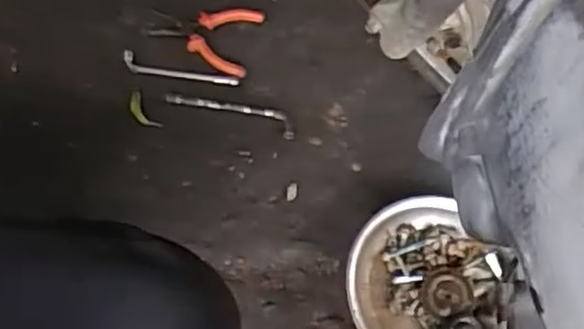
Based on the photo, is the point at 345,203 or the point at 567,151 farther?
the point at 345,203

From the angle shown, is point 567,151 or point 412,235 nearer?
point 567,151

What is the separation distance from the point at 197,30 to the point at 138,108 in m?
0.14

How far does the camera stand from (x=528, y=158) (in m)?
0.25

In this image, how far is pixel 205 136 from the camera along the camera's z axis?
2.842 ft

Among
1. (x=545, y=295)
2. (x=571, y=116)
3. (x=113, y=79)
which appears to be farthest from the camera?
(x=113, y=79)

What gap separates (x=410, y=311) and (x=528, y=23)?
574 millimetres

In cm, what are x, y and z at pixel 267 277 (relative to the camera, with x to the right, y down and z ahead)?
(-2.9, 13.3, 80.8)

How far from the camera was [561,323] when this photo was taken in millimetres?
239

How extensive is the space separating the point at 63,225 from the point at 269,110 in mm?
454

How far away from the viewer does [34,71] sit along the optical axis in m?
0.90

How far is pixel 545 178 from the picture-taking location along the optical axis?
242 millimetres

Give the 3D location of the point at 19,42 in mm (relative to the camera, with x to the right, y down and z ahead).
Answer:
(-360, -161, 919)

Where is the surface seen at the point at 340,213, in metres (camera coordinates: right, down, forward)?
(0.059, 0.059, 0.824)

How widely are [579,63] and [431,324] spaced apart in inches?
23.25

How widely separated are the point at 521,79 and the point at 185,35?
2.368 ft

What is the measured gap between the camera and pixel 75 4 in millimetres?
957

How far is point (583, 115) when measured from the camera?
0.723ft

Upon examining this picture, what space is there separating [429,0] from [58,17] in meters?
0.61

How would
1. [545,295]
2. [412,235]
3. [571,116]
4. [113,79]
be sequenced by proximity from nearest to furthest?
1. [571,116]
2. [545,295]
3. [412,235]
4. [113,79]

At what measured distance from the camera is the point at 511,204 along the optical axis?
0.27 metres

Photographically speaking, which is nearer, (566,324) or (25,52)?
(566,324)

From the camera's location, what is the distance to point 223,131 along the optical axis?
871mm
